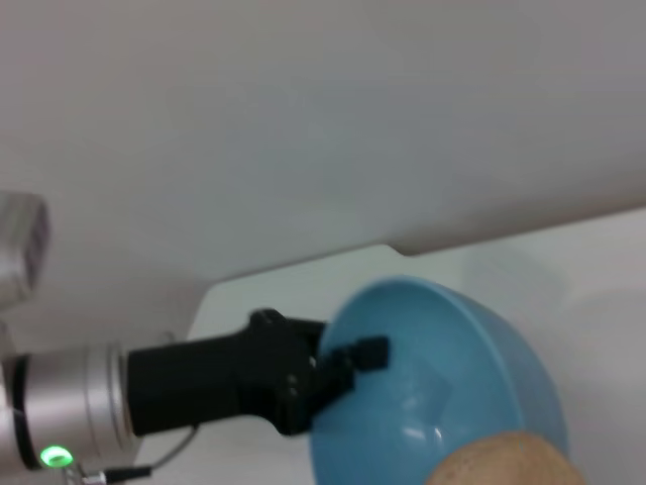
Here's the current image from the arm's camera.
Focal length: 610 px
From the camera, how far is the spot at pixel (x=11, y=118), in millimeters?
~570mm
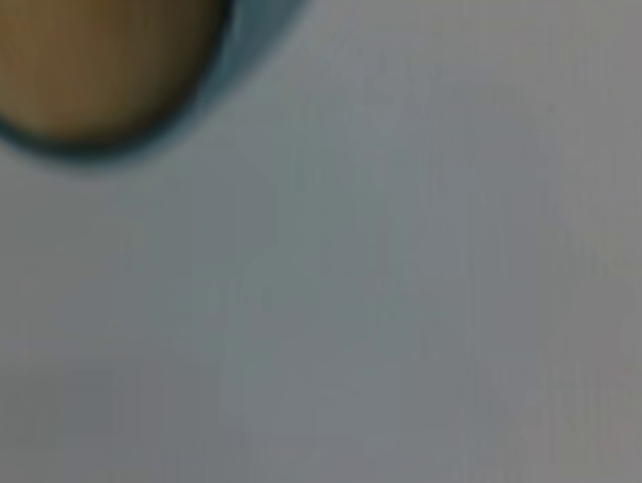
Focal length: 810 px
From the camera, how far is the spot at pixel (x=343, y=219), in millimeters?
~428mm
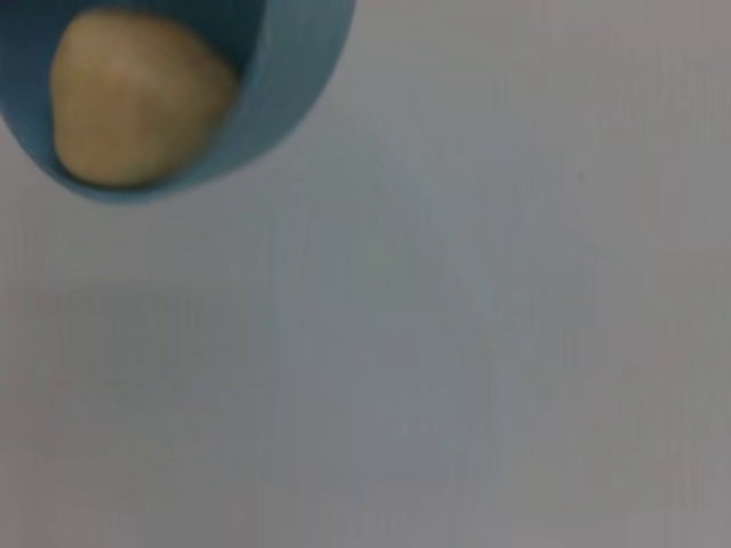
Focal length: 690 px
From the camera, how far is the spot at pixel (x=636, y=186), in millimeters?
~414mm
